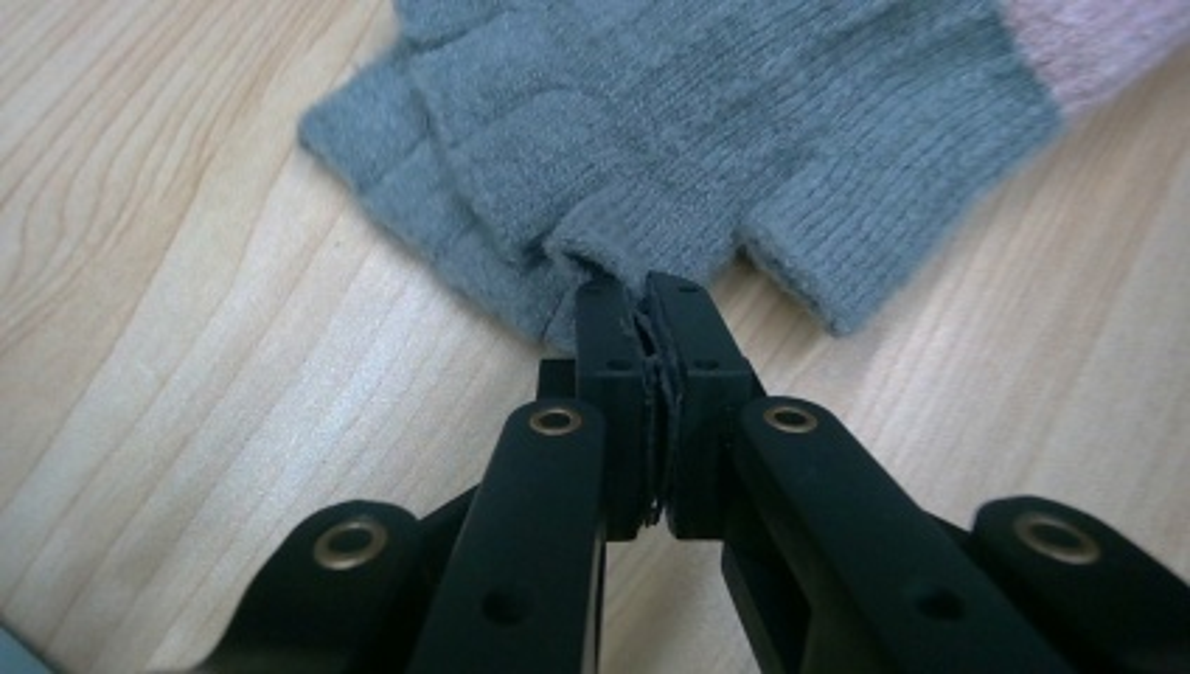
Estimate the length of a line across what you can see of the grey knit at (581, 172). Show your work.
Physical size ≈ 13.1 cm
Edges: (338, 172), (1003, 172)
Apparent size = 1003 - 338 = 665 px
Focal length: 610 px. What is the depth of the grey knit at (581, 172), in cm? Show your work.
Distance = focal length × physical size / apparent size = 610 × 13.1 / 665 = 12.0 cm
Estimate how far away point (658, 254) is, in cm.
11.3
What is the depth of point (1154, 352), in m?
0.120
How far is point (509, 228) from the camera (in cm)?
10.8
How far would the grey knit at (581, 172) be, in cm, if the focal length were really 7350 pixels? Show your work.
Distance = focal length × physical size / apparent size = 7350 × 13.1 / 665 = 144.8 cm
